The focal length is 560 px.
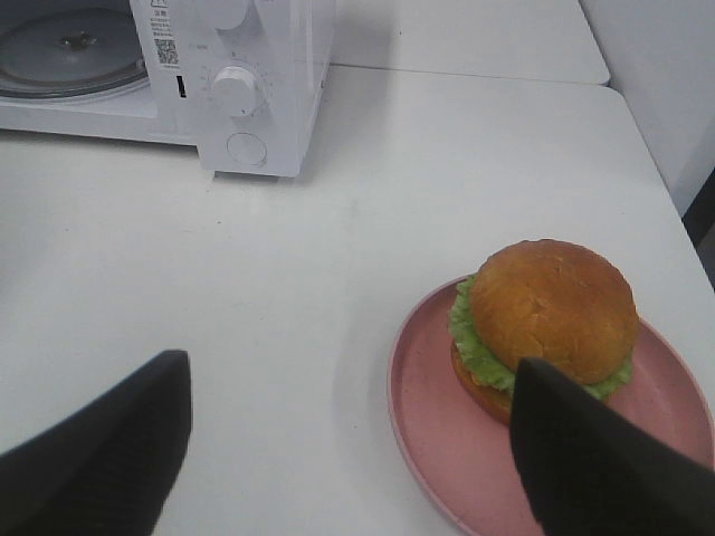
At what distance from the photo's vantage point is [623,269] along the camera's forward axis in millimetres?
466

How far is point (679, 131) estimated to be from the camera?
537mm

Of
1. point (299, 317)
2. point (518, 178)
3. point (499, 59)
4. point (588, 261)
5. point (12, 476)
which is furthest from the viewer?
point (499, 59)

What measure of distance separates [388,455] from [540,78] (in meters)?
0.495

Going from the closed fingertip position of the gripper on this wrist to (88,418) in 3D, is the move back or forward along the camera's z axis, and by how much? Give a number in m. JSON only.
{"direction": "back", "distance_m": 0.035}

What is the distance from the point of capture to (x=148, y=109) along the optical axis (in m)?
0.487

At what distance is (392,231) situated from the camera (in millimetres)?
490

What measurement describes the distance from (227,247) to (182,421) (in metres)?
0.370

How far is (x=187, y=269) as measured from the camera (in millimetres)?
455

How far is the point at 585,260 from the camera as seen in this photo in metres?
0.330

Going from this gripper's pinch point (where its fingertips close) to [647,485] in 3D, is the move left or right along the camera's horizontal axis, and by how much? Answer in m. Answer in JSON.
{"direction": "right", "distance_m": 0.038}

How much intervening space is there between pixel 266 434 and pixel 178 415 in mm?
269

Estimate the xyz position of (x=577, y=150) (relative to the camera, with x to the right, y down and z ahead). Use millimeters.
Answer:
(223, -100, 575)

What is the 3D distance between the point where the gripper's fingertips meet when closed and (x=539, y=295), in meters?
0.221

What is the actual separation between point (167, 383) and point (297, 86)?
388 millimetres

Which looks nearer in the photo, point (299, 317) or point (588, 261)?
point (588, 261)

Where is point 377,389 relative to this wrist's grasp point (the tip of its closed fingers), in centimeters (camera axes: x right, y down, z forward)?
(1.2, 6.6, 26.5)

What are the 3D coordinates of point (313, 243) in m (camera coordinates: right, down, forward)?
(-0.039, -0.004, 0.477)

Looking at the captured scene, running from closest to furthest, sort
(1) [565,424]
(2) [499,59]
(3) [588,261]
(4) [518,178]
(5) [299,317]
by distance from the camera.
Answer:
1. (1) [565,424]
2. (3) [588,261]
3. (5) [299,317]
4. (4) [518,178]
5. (2) [499,59]

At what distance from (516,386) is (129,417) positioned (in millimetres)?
77

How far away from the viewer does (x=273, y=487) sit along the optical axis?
1.114 feet

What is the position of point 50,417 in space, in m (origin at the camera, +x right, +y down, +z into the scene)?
(-0.200, 0.110, 0.367)

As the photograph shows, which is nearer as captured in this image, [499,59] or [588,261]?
[588,261]

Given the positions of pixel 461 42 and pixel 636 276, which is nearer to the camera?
pixel 636 276

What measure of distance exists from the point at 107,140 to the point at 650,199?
53.0 centimetres

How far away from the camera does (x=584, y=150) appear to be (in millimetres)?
575

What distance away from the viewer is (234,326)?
41.8 cm
